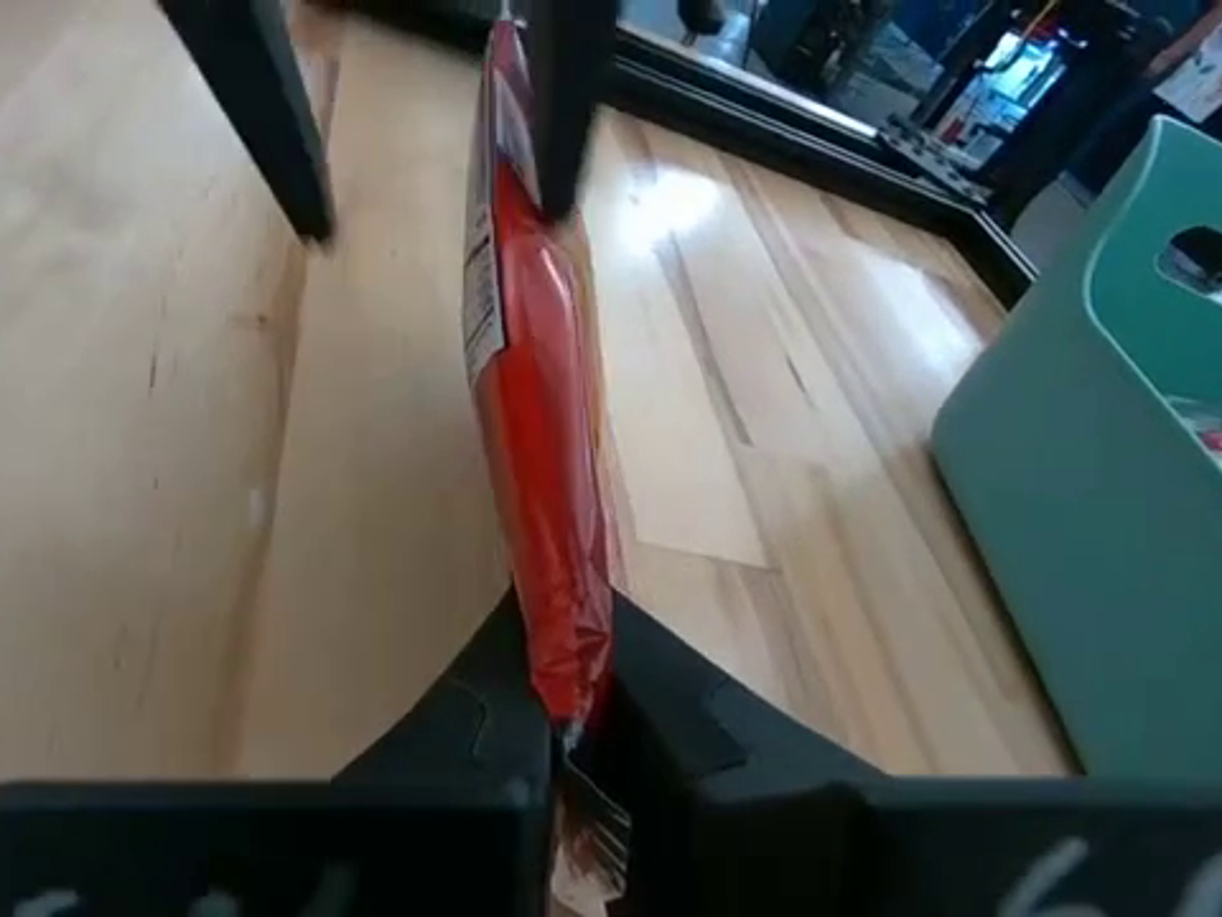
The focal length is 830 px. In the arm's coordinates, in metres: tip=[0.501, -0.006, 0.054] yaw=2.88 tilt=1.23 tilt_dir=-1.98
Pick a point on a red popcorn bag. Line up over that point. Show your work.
Red popcorn bag: at (533, 485)
Where the gripper would land: (429, 797)
Gap right in the image ≈ -0.015 m, after correcting for the viewing angle (in raw pixels, the point is right of the landing spot)
Gap up in the image ≈ -0.002 m
Image right, in the arm's axes = (cos(yaw), sin(yaw)) = (cos(2.88), sin(2.88)) = (-0.966, 0.259)
Image up, in the arm's axes = (-sin(yaw), cos(yaw)) = (-0.259, -0.966)
Move = gap right × image right + gap up × image up = -0.015 × (-0.966, 0.259) + (-0.002) × (-0.259, -0.966) = (0.015, -0.002) m
New position = tip + move = (0.501, -0.006) + (0.015, -0.002) = (0.516, -0.008) m
Distance to move = √(0.015² + (-0.002)²) = 0.015 m
Lined up to begin with (within 0.02 m)? 0.015 < 0.02, so yes
